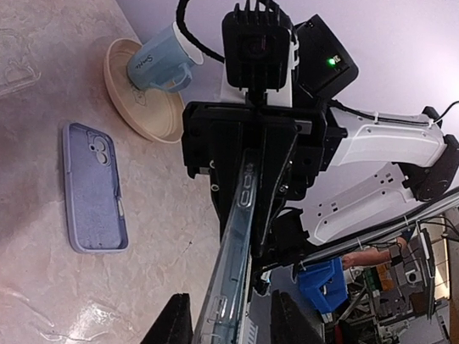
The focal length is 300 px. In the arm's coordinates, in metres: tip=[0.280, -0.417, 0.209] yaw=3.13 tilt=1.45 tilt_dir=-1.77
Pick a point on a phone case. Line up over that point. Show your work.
Phone case: pixel (97, 226)
Going straight down, the gripper lands at: (231, 305)
Error right in the image ≈ 0.045 m (as if seen from straight overhead; perspective puts the point's pixel left of the landing spot)
Error up in the image ≈ 0.143 m
Image right, in the arm's axes = (cos(yaw), sin(yaw)) = (cos(3.13), sin(3.13)) = (-1.000, 0.012)
Image up, in the arm's axes = (-sin(yaw), cos(yaw)) = (-0.012, -1.000)
Move = error right × image right + error up × image up = 0.045 × (-1.000, 0.012) + 0.143 × (-0.012, -1.000) = (-0.047, -0.142) m
Goal = tip + move = (0.280, -0.417) + (-0.047, -0.142) = (0.233, -0.559) m
Length of the move = √((-0.047)² + (-0.142)²) = 0.150 m
Lined up already (within 0.02 m)? 0.150 ≥ 0.02, so no
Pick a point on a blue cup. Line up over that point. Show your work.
Blue cup: pixel (161, 65)
Going straight down, the gripper lands at: (231, 305)
Error right in the image ≈ 0.003 m
Error up in the image ≈ 0.386 m
Image right, in the arm's axes = (cos(yaw), sin(yaw)) = (cos(3.13), sin(3.13)) = (-1.000, 0.012)
Image up, in the arm's axes = (-sin(yaw), cos(yaw)) = (-0.012, -1.000)
Move = error right × image right + error up × image up = 0.003 × (-1.000, 0.012) + 0.386 × (-0.012, -1.000) = (-0.008, -0.386) m
Goal = tip + move = (0.280, -0.417) + (-0.008, -0.386) = (0.272, -0.803) m
Length of the move = √((-0.008)² + (-0.386)²) = 0.386 m
Lined up already (within 0.02 m)? 0.386 ≥ 0.02, so no
